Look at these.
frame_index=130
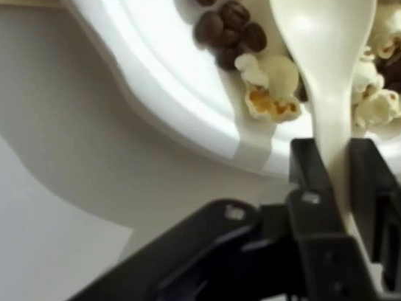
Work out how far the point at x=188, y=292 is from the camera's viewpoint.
0.103 m.

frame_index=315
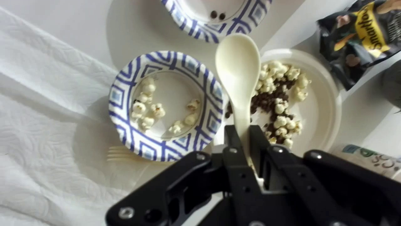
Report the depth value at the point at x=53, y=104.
0.307 m.

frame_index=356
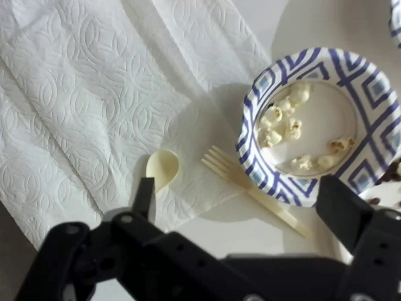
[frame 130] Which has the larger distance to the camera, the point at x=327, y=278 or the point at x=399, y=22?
The point at x=399, y=22.

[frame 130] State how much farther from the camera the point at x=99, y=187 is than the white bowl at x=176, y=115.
0.039 m.

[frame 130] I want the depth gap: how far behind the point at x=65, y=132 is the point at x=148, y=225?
0.030 m.

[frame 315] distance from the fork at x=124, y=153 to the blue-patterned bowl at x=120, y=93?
0.098 m.

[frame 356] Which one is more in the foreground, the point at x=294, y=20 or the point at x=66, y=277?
The point at x=66, y=277.

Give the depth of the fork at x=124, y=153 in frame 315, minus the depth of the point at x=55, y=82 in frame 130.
0.157 m.

